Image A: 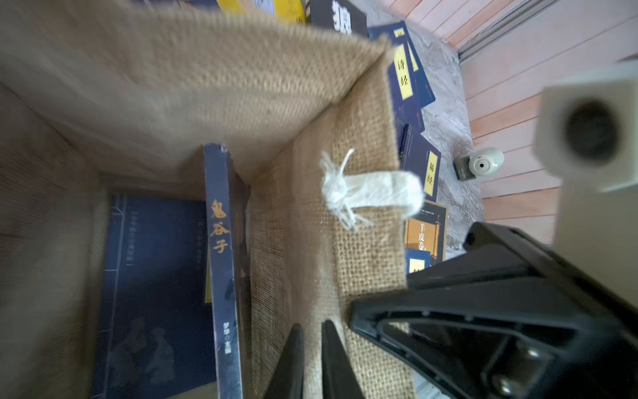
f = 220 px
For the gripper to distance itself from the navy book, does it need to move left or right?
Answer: right
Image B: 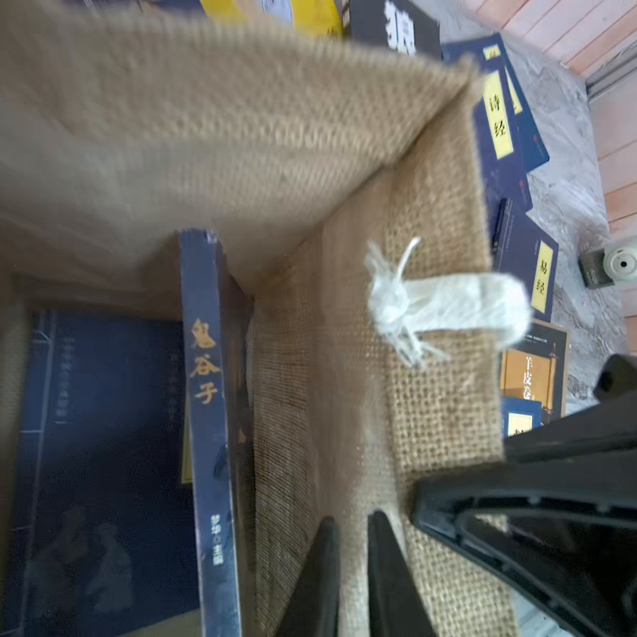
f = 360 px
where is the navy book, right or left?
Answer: left
